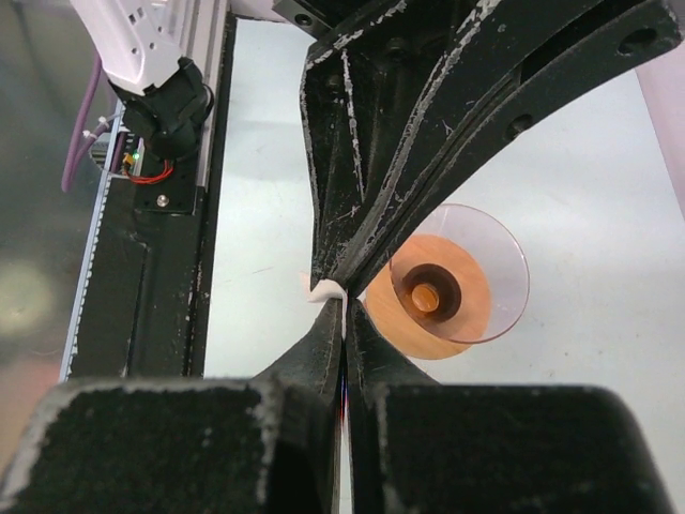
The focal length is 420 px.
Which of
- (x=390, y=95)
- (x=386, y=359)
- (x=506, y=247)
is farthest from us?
(x=506, y=247)

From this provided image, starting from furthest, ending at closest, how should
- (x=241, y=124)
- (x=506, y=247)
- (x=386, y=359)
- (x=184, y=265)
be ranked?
(x=241, y=124), (x=184, y=265), (x=506, y=247), (x=386, y=359)

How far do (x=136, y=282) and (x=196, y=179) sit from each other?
150mm

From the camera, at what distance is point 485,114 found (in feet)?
0.386

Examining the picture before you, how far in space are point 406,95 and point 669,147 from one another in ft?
2.532

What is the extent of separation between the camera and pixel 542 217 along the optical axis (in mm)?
607

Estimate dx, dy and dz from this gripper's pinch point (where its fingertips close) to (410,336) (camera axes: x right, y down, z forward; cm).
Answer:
(5.8, 5.2, 22.6)

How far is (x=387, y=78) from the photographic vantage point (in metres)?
0.131

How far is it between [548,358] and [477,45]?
51.8cm

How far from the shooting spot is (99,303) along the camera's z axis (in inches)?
18.74

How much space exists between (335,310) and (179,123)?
0.415m

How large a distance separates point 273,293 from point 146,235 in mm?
173

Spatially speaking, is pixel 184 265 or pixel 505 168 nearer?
pixel 184 265

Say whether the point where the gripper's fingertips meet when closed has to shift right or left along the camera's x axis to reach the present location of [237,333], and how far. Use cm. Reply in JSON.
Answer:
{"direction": "left", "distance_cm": 12.8}

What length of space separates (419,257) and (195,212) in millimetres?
298

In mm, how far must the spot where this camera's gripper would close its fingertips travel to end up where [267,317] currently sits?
368

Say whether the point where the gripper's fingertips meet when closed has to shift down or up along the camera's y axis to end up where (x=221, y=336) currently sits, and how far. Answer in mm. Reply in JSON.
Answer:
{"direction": "down", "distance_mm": 73}

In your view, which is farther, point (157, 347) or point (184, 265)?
point (184, 265)

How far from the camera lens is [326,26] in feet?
0.455

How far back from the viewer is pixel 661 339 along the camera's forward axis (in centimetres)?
56.3

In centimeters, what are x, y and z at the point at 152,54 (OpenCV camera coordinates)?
(-18.7, -19.7, 39.9)

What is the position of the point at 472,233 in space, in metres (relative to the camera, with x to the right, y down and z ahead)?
(0.110, -0.022, 0.368)

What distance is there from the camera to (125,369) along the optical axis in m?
0.456

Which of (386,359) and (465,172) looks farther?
(465,172)

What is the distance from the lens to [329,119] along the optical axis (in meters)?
0.150

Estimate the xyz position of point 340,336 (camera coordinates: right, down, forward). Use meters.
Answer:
(-0.002, 0.020, 0.107)

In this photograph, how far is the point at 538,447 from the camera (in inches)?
1.23
